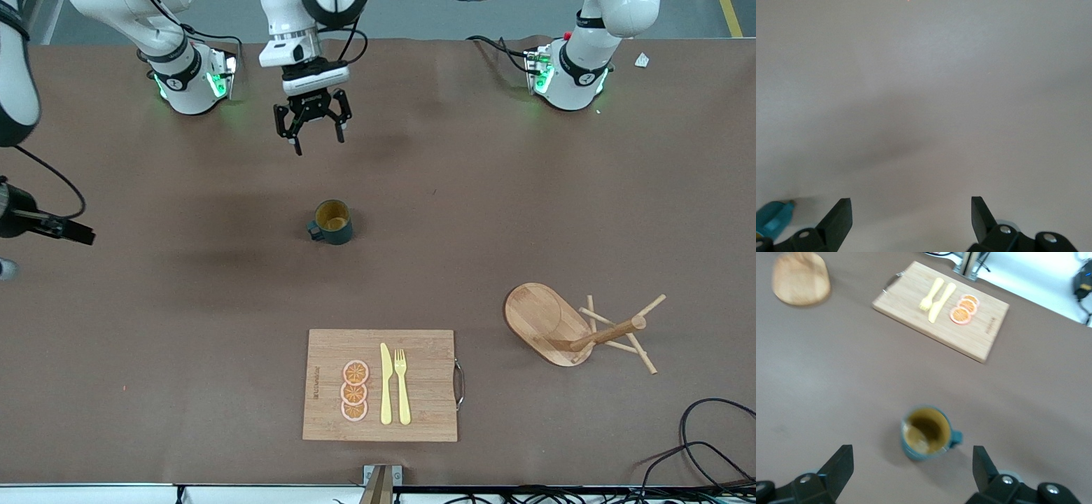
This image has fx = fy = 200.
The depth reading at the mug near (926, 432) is 41 centimetres.
